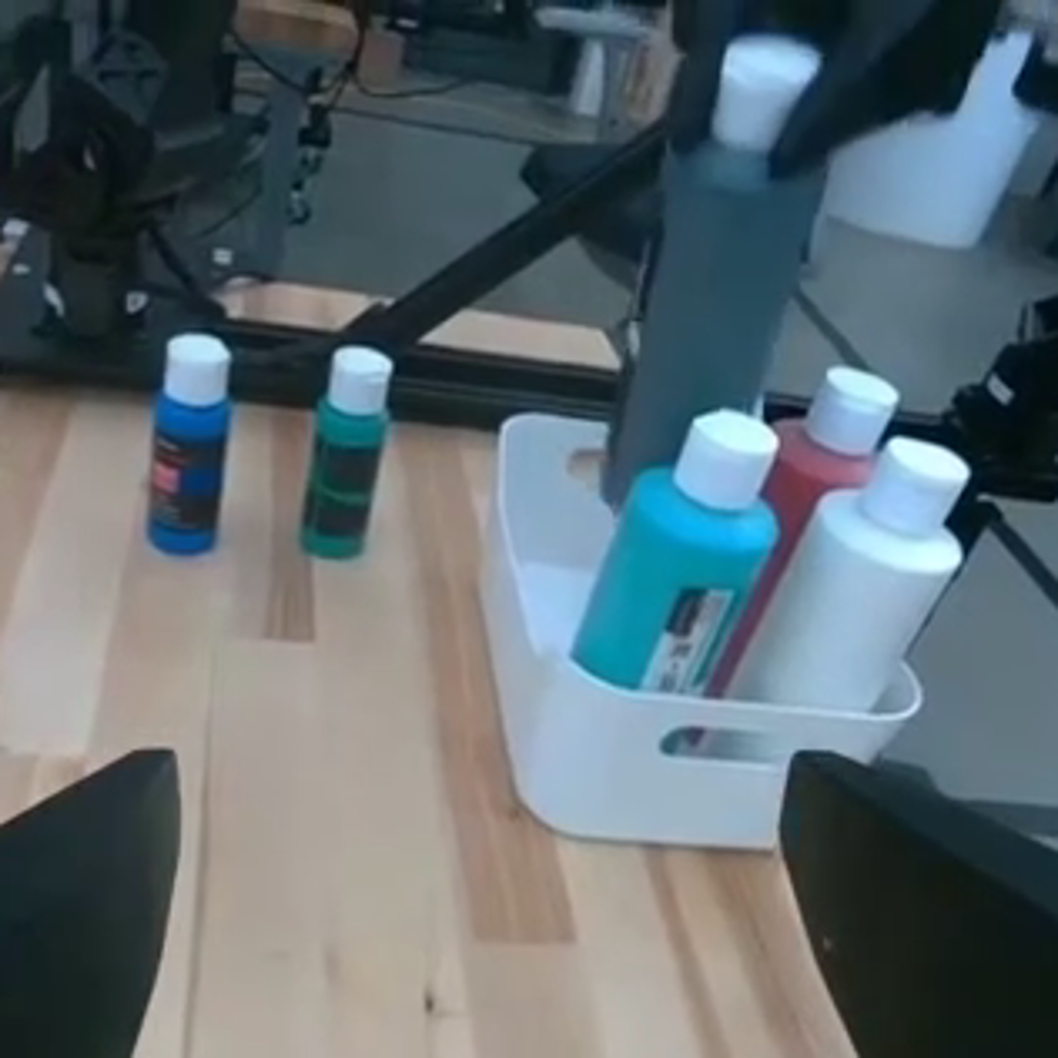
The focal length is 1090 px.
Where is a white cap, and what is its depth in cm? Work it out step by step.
Position in the image: (728, 450)
Opposite edges: (708, 503), (744, 413)
Apparent size = sqrt((744 - 708)^2 + (503 - 413)^2) = 97 px
True size ≈ 3.1 cm
Distance = focal length * true size / apparent size = 1090 * 3.1 / 97 = 34.8 cm
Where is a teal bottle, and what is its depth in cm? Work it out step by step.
Position in the image: (691, 547)
Opposite edges: (623, 686), (750, 416)
Apparent size = sqrt((750 - 623)^2 + (686 - 416)^2) = 298 px
True size ≈ 9.8 cm
Distance = focal length * true size / apparent size = 1090 * 9.8 / 298 = 35.8 cm
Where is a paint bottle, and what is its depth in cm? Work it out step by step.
Position in the image: (349, 413)
Opposite edges: (333, 558), (361, 349)
Apparent size = sqrt((361 - 333)^2 + (558 - 349)^2) = 211 px
True size ≈ 10.3 cm
Distance = focal length * true size / apparent size = 1090 * 10.3 / 211 = 53.2 cm
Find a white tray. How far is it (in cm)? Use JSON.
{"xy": [611, 788], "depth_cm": 39.7}
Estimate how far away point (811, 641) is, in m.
0.375
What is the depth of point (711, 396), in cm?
36.4
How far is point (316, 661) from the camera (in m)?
0.473
